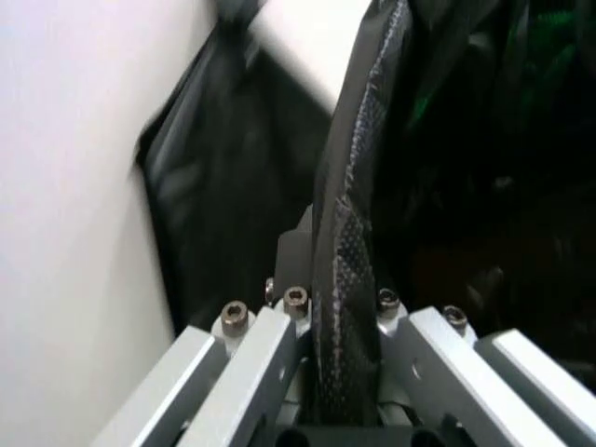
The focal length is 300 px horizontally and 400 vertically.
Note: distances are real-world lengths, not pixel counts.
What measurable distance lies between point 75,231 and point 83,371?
112 millimetres

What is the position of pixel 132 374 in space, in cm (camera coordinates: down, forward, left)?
(13.1, 35.0, 19.1)

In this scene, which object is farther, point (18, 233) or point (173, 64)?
point (173, 64)

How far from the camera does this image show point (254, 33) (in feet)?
1.279

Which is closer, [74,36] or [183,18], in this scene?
[74,36]

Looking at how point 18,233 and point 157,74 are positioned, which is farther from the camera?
point 157,74

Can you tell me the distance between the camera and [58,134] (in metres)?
0.282

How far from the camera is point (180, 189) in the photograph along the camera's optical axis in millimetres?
326

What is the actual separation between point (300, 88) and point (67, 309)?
0.352m

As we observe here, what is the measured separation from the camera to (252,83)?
1.285 feet

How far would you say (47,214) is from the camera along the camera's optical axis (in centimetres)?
28.3

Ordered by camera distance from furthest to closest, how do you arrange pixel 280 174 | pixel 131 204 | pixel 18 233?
pixel 280 174 → pixel 131 204 → pixel 18 233

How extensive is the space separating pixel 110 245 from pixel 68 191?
0.055 meters

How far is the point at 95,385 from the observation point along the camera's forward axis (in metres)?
0.325

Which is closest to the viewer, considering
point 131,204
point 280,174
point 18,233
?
point 18,233

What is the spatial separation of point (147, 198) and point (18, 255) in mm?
117

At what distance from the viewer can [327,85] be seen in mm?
488

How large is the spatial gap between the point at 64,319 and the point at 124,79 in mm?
193

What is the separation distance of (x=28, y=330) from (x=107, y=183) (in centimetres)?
12.4

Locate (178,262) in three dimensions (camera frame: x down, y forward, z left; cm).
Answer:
(3.2, 34.8, 13.6)

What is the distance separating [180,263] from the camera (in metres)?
0.346

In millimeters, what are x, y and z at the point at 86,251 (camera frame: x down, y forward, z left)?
(21, 306, 215)

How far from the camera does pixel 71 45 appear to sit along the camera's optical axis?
0.281 metres
